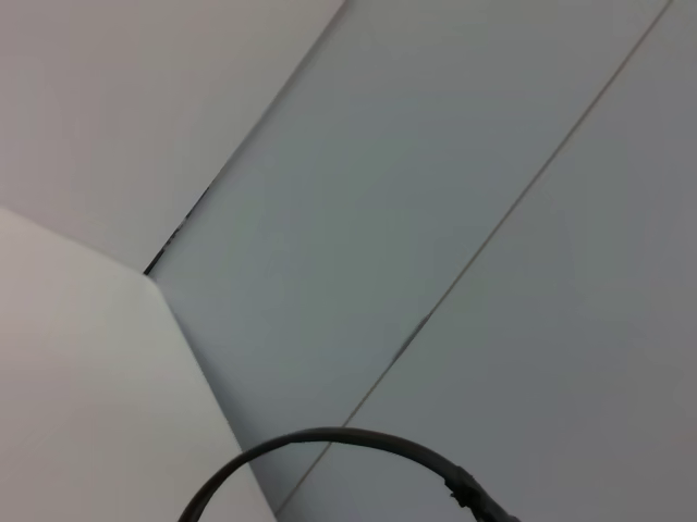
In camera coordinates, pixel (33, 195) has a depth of 736 millimeters.
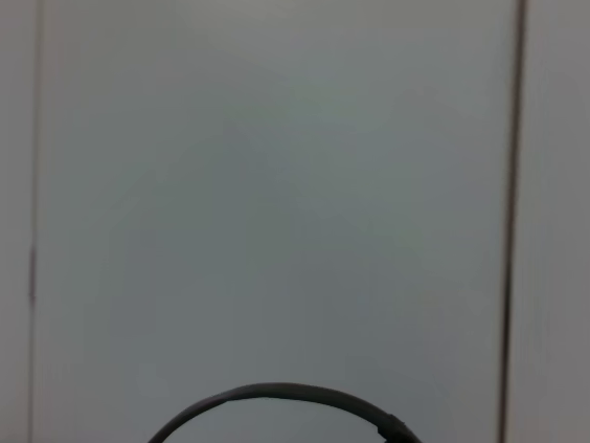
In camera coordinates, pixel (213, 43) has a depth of 454 millimeters.
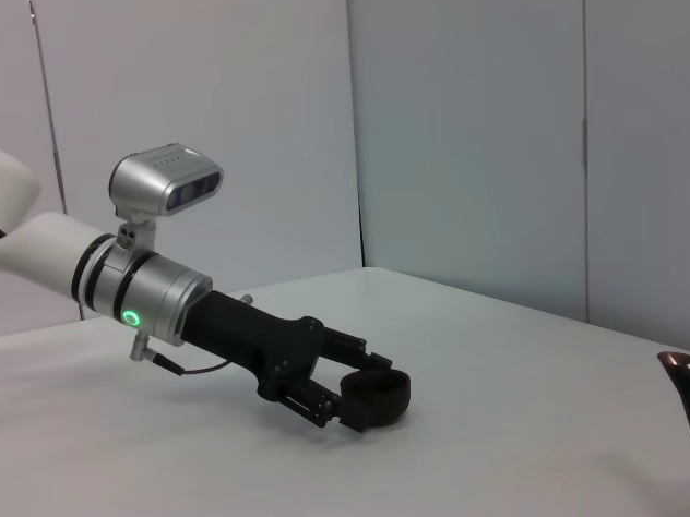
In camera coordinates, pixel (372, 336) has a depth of 678 millimeters.
